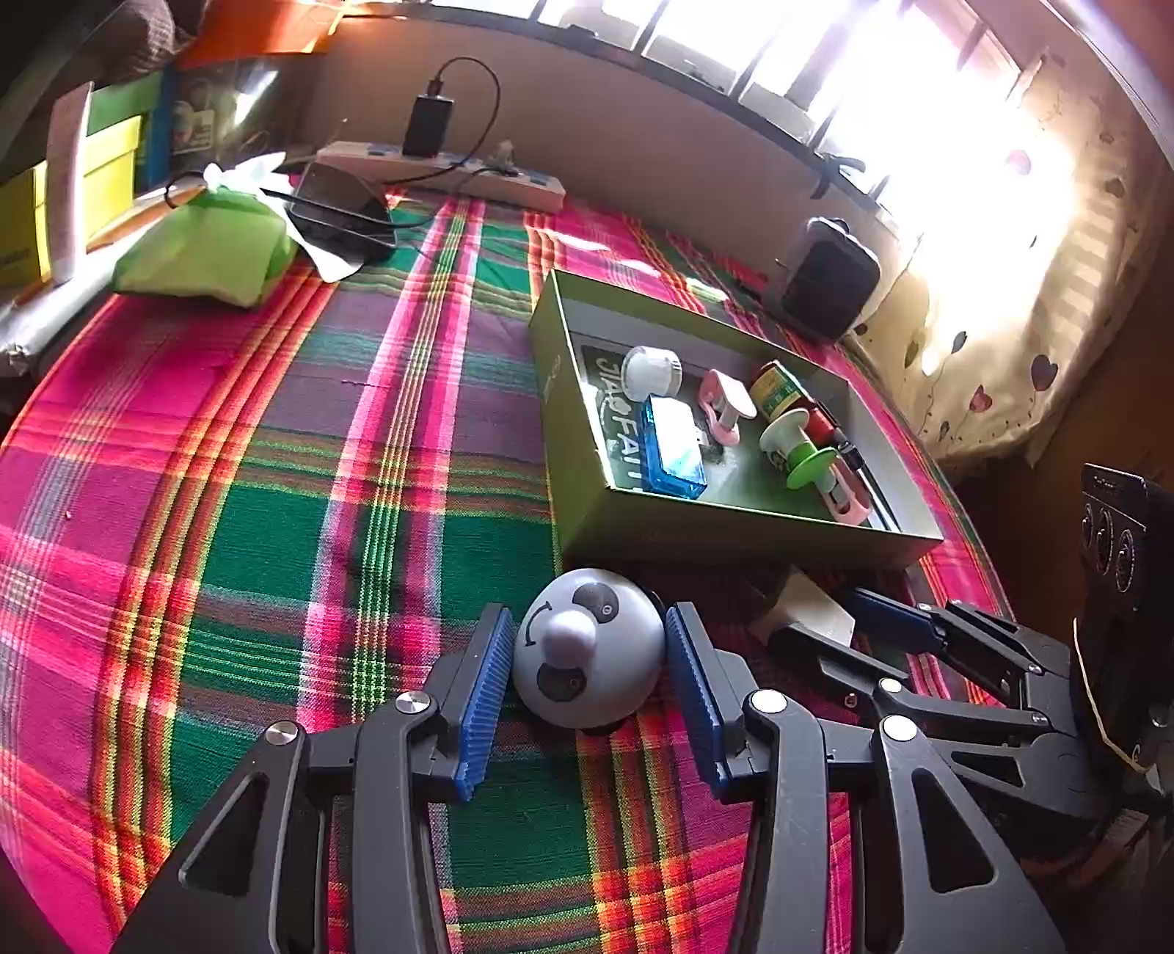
To grasp the grey dome-shaped panda-face toy, what opening width is needed? roughly 38 mm
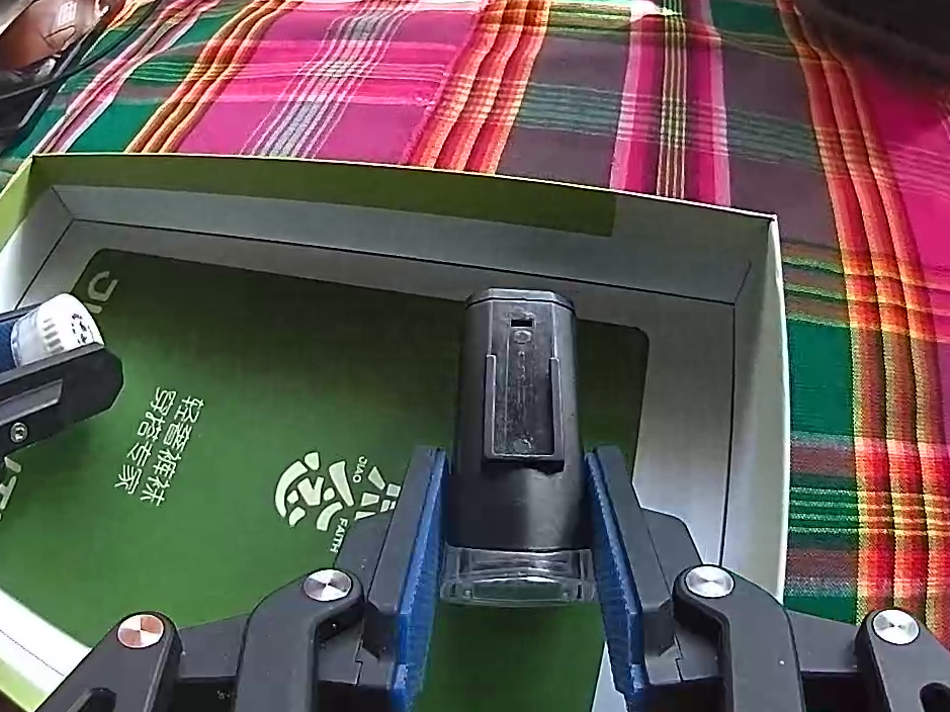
To grasp the black bike light, what opening width is needed? roughly 24 mm
